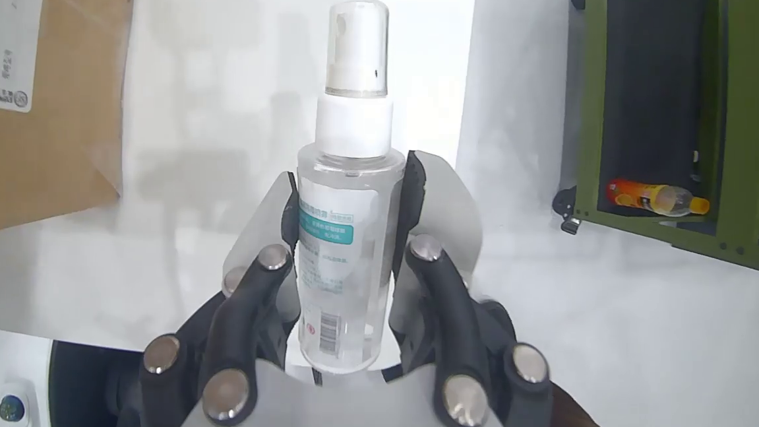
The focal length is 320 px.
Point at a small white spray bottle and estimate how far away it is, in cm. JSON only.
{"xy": [351, 171], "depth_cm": 9.9}
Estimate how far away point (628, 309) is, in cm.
88.8
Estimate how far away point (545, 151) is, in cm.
84.8
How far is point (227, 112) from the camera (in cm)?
21.4
